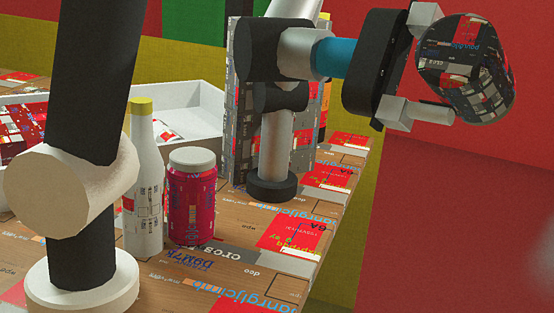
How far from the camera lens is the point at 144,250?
74.8cm

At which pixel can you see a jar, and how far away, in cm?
(467, 68), 41.1 cm

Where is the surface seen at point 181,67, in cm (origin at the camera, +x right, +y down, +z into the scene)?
(-30.2, -28.2, 162.6)

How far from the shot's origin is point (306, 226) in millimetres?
874

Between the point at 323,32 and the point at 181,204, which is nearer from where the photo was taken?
the point at 323,32

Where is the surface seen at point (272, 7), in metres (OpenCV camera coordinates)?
(-0.005, -0.180, 0.620)

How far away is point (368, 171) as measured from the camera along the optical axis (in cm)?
155.1

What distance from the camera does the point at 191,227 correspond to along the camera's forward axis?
0.771 metres

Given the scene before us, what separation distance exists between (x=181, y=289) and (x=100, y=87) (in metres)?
0.308

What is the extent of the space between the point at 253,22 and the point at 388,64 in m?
0.159

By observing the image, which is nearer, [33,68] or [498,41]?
[498,41]

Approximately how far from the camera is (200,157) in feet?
2.484

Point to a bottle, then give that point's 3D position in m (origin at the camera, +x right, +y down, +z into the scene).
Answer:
(146, 188), at (-0.180, 0.045, 0.711)

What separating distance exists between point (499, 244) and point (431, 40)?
202.6 centimetres

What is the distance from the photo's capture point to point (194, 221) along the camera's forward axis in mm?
767

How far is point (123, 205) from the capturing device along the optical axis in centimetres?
73.1

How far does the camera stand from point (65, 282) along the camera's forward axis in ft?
2.015

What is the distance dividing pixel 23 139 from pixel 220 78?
0.743 metres

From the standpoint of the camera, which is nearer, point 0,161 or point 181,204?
point 181,204
